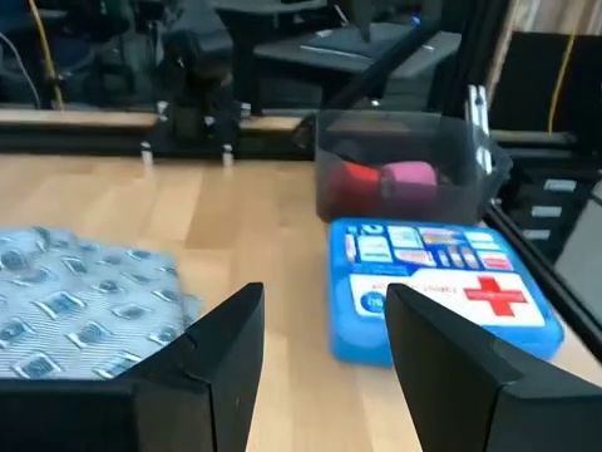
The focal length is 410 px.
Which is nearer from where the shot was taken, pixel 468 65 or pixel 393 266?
pixel 393 266

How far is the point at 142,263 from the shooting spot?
305 mm

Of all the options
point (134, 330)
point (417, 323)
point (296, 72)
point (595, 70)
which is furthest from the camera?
point (595, 70)

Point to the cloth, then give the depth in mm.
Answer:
[5,301], 230 mm

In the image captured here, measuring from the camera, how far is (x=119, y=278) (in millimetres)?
275

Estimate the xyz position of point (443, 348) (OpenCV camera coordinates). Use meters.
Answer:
(0.026, 0.022, 0.075)

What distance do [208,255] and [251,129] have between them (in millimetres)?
276

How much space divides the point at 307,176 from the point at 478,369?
47.6 centimetres

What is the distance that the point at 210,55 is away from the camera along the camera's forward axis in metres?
0.47

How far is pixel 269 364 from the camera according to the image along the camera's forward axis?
28.3 cm

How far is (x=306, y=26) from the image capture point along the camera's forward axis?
38.15 inches

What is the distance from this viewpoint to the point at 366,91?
53.8cm

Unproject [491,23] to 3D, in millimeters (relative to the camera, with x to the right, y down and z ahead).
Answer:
(222, -237, 483)

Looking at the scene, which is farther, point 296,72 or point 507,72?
point 507,72

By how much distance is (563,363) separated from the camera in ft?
1.01

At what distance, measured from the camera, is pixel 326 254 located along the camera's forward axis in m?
0.40

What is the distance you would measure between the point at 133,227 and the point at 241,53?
2.035 feet

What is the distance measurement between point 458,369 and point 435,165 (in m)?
0.51
